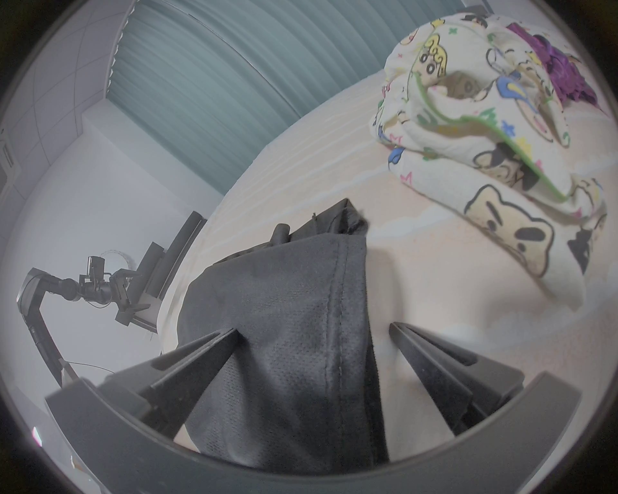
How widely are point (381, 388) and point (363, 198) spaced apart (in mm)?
137

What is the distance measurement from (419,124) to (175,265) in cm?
234.0

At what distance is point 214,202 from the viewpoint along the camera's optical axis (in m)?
2.149

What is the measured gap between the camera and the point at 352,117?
0.297 m

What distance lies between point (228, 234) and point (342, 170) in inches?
11.66

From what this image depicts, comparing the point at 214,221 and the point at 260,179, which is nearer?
the point at 260,179

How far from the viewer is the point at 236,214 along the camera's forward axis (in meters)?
0.430

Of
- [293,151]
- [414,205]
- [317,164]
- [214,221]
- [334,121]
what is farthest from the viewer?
[214,221]

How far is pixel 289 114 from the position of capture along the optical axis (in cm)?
122.5

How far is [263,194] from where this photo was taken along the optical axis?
35.7 cm

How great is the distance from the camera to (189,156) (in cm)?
172.7

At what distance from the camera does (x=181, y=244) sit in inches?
70.13

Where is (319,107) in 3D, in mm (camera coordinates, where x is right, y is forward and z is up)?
(65, 790, 813)

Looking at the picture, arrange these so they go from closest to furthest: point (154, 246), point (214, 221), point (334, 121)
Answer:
1. point (334, 121)
2. point (214, 221)
3. point (154, 246)

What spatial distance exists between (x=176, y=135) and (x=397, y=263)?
2.558m

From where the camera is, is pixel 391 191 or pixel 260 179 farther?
pixel 260 179

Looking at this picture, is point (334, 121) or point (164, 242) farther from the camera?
point (164, 242)

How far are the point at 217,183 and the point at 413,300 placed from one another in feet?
8.568

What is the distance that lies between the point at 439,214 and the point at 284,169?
0.351m

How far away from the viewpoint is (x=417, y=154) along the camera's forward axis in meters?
0.094

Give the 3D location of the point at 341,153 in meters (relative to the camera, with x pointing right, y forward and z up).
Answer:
(0.049, 0.222, 0.137)

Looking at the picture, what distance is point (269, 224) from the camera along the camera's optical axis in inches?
9.47

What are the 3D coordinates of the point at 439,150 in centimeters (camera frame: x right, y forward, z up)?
(7.4, 7.1, 5.5)
